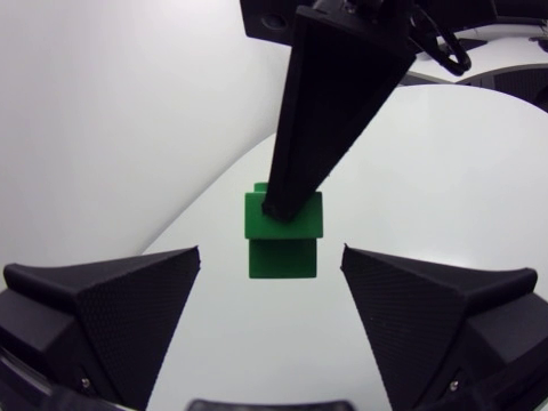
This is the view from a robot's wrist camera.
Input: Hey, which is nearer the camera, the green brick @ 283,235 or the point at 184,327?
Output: The green brick @ 283,235.
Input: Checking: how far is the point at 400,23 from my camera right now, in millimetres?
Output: 77 millimetres.
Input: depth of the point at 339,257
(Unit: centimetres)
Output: 36.9 centimetres.
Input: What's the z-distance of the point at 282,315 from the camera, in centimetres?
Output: 33.3 centimetres.
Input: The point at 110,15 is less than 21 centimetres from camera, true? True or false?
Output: False.
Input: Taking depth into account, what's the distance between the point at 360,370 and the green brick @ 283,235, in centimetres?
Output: 23.2 centimetres.
